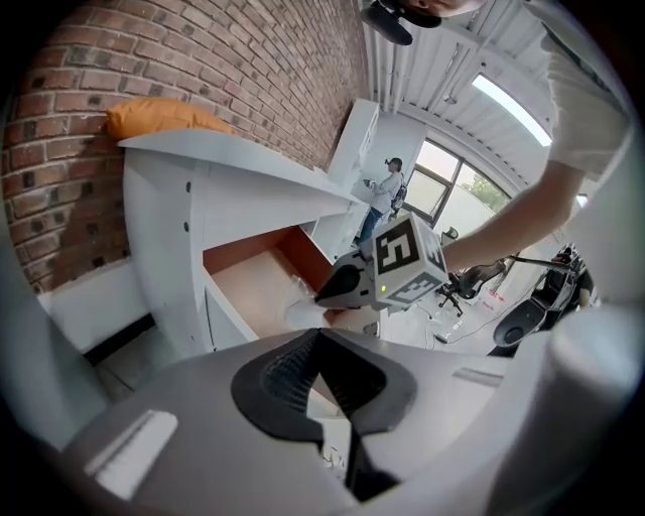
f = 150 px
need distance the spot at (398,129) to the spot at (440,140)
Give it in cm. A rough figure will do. 94 centimetres
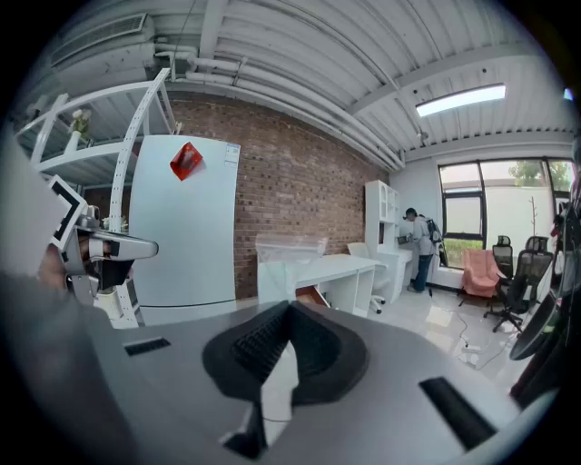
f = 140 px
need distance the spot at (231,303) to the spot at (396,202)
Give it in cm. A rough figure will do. 312 centimetres
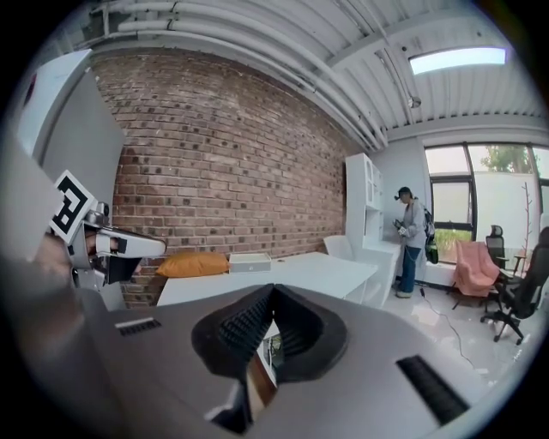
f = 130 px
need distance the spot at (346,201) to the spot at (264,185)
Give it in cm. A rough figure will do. 114 centimetres
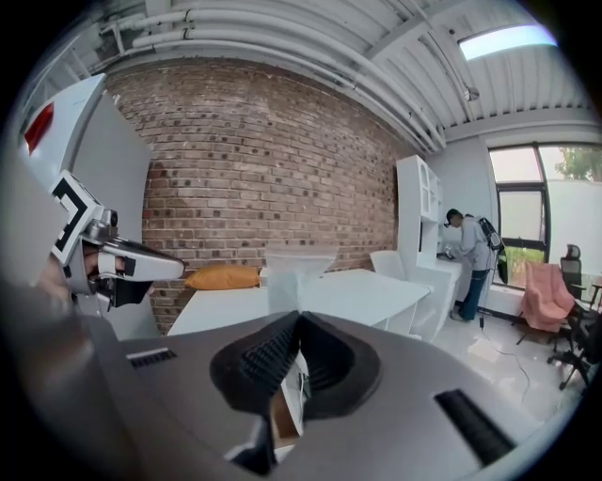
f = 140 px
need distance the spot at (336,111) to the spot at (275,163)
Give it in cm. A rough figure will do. 87 centimetres
